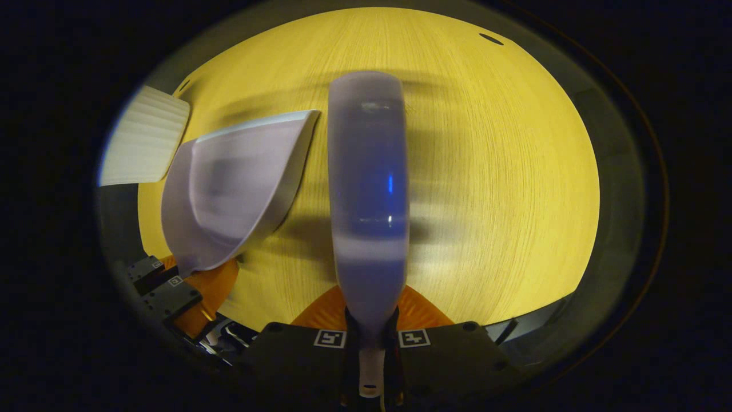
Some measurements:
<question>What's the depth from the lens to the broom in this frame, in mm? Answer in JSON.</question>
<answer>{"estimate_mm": 79}</answer>
